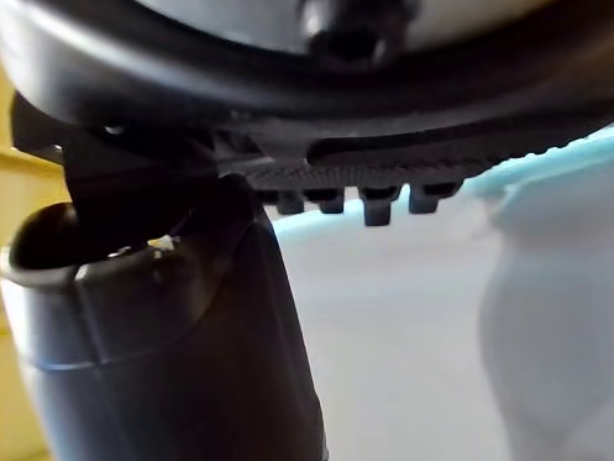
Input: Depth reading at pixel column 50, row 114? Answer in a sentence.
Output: Pixel column 50, row 114 sits about 6.8 cm away.
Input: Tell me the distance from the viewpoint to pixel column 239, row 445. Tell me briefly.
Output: Roughly 6.7 cm from the viewpoint.
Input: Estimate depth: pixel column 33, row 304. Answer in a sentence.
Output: Pixel column 33, row 304 sits about 6.1 cm away.
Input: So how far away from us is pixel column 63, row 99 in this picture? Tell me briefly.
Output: 6.3 cm or so.
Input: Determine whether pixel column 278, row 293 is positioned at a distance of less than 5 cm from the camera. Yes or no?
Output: No
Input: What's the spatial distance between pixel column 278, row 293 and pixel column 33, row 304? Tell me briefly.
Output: Estimated: 4.1 cm.
